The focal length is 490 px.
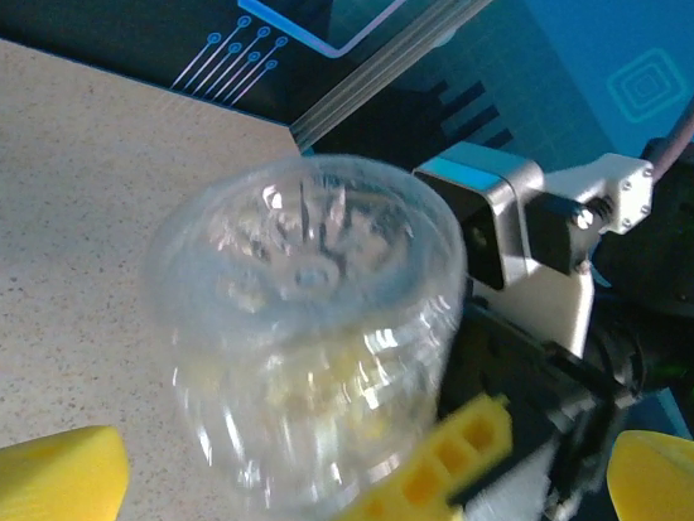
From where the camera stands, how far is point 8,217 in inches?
15.58

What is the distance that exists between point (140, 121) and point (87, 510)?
563 millimetres

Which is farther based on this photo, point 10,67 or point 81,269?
point 10,67

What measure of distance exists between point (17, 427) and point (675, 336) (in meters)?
0.40

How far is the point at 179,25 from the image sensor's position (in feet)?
1.90

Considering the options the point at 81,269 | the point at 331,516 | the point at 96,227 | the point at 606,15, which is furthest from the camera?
the point at 606,15

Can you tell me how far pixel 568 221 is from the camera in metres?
0.15

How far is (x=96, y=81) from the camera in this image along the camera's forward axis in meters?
0.55

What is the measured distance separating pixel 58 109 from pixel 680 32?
0.73m

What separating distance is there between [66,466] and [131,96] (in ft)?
1.94

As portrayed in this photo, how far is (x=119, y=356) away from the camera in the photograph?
1.343 feet

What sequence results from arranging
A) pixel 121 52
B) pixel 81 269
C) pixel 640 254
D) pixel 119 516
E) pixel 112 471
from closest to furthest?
1. pixel 112 471
2. pixel 640 254
3. pixel 119 516
4. pixel 81 269
5. pixel 121 52

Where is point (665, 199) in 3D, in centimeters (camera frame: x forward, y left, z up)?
(18.6, -12.3, 2.3)

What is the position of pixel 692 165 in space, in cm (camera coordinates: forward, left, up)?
(17.8, -12.8, 3.5)

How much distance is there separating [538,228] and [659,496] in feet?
0.31

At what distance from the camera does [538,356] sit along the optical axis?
16.3 centimetres

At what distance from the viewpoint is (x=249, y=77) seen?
0.72 metres

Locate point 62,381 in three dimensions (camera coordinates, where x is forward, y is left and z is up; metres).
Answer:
(0.365, 0.211, -0.090)

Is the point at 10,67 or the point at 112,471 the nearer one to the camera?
the point at 112,471

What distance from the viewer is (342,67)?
0.79 meters

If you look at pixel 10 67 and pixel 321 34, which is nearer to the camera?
pixel 10 67

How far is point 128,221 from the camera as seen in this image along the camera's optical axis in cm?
48.7

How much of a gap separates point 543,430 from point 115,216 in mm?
449
